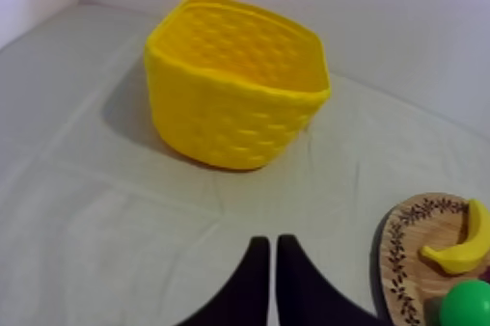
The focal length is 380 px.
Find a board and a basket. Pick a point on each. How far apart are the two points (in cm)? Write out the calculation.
Board: at (398, 280), depth ≈ 35.6 cm
Basket: at (233, 130), depth ≈ 35.6 cm
Gap in the image plane ≈ 22.4 cm
Depth gap = 35.6 - 35.6 = 0.0 cm
Total distance = sqrt(gap in the image plane^2 + depth gap^2) = sqrt(22.4^2 + 0.0^2) = 22.4 cm
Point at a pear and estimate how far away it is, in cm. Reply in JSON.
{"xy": [471, 314], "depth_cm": 29.7}
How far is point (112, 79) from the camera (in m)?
0.47
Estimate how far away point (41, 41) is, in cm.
49.9
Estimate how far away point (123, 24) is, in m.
0.60
